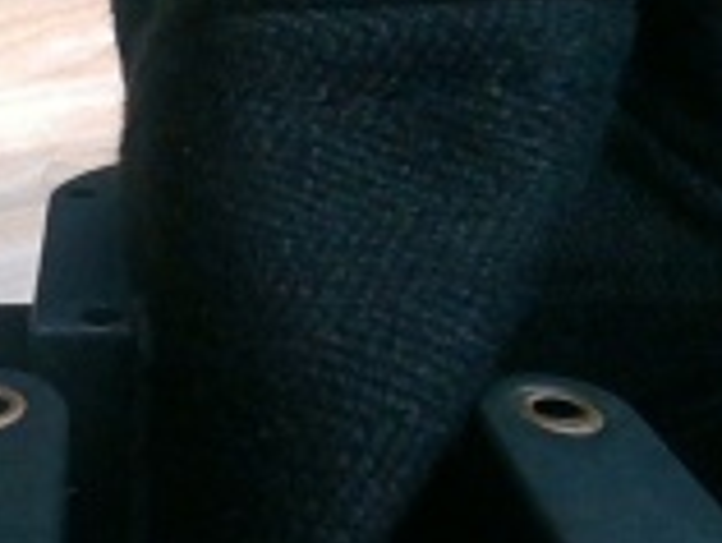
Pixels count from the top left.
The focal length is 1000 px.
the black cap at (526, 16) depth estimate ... 7.7 cm
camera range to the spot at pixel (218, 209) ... 7.4 cm
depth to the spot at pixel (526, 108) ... 7.8 cm
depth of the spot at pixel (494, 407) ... 8.0 cm
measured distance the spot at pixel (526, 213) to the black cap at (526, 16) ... 1.5 cm
